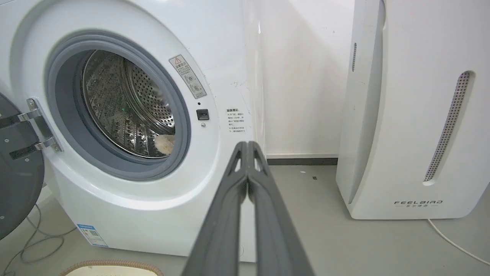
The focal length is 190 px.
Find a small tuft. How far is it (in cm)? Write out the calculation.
Location: (165, 143)
Opposite edges: (164, 134), (164, 154)
Size in the image = 154 - 134 = 20 px
True size ≈ 6.0 cm
Depth = focal length * true size / size in the image = 190 * 6.0 / 20 = 57.0 cm
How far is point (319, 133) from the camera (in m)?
0.891
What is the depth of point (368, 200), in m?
0.599
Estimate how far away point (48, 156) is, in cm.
46.6
